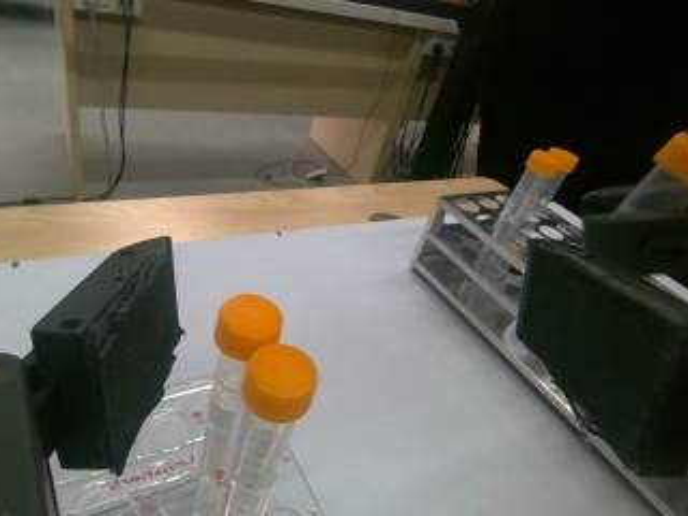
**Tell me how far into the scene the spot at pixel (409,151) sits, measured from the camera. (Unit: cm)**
Approximately 189.9 centimeters.

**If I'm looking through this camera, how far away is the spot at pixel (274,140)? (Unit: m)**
Approximately 2.302 meters.

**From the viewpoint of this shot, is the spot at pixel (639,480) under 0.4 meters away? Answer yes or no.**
Yes.

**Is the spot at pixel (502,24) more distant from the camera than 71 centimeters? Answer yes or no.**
Yes.

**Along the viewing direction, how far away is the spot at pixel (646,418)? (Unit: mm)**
Approximately 73 millimeters.

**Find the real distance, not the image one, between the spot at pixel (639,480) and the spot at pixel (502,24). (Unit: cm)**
Approximately 139.7 centimeters.

